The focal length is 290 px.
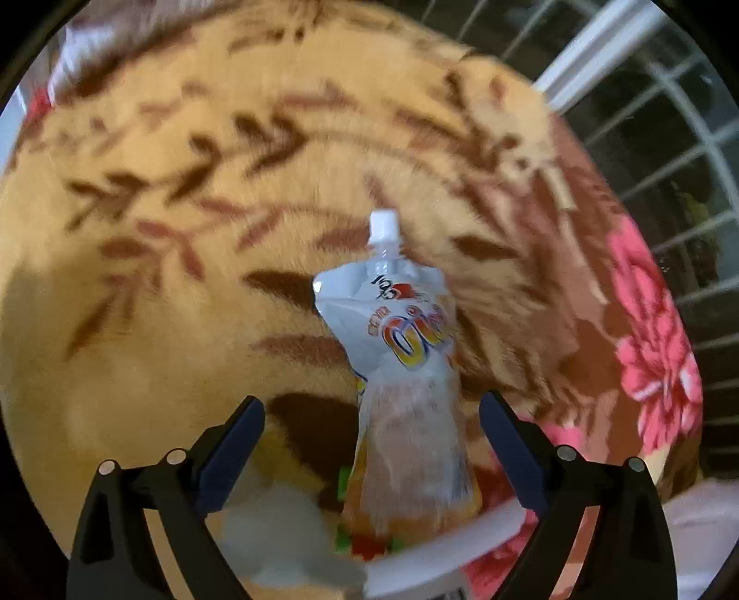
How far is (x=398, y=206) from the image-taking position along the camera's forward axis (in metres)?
0.179

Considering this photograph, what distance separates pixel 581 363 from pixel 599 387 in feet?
0.132

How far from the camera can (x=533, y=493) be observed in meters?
0.061

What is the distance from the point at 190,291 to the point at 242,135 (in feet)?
0.393

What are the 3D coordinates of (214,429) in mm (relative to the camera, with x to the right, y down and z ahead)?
(-54, 38, 82)

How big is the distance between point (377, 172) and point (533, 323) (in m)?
0.159

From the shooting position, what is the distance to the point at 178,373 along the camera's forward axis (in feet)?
0.438

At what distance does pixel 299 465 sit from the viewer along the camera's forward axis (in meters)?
0.142

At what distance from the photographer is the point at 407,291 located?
139 millimetres

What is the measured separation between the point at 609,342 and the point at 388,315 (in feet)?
0.809

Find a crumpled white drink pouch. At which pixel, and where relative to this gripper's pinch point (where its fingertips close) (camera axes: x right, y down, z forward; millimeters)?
[407, 351], offset (14, -23, -7)

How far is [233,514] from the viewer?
0.124m

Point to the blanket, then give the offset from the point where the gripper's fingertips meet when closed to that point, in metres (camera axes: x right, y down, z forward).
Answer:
(184,277), offset (-0.114, -0.062, 0.015)

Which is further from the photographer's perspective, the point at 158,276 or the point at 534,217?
the point at 534,217

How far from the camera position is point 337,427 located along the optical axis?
15.1cm

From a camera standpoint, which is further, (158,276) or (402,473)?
(158,276)

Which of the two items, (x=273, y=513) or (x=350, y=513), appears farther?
(x=273, y=513)

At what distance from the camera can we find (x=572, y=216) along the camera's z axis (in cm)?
22.7

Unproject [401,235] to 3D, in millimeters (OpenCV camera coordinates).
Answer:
(18, -54, 176)
